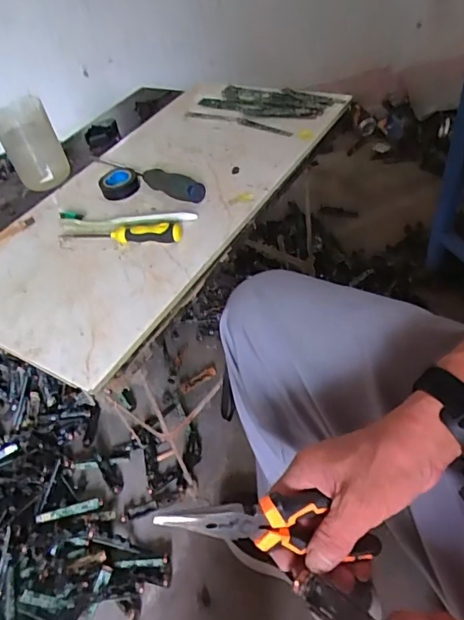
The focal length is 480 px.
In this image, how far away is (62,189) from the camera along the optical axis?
0.67m

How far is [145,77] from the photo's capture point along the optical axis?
1.37 metres

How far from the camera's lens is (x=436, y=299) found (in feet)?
3.31

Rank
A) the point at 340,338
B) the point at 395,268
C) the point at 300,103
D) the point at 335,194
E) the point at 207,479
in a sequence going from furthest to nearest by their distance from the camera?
the point at 335,194 → the point at 395,268 → the point at 207,479 → the point at 300,103 → the point at 340,338

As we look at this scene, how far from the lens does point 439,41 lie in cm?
113.1

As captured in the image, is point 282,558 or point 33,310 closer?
point 282,558

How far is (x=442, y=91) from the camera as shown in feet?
4.13

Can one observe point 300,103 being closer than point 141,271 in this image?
No

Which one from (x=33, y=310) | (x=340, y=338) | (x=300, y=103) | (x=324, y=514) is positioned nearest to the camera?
(x=324, y=514)

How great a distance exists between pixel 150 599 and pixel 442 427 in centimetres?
57.8

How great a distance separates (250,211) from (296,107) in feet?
0.70

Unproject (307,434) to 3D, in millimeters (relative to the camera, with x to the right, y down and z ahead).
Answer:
(69, 112, 435)

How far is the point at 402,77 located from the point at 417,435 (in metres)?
1.16

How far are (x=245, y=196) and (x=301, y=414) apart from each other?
0.896 ft

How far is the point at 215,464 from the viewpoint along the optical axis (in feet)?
2.71

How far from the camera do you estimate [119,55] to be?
1.29 m

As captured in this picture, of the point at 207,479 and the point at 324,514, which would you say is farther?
the point at 207,479

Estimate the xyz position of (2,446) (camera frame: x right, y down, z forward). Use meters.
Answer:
(-0.424, 0.251, 0.889)

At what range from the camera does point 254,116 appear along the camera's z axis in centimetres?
69.1

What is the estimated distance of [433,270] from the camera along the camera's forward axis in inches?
38.80

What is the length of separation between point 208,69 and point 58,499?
1.14 metres

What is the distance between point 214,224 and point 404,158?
805 millimetres

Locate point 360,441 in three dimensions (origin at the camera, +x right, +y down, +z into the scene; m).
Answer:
(0.086, 0.087, 0.320)
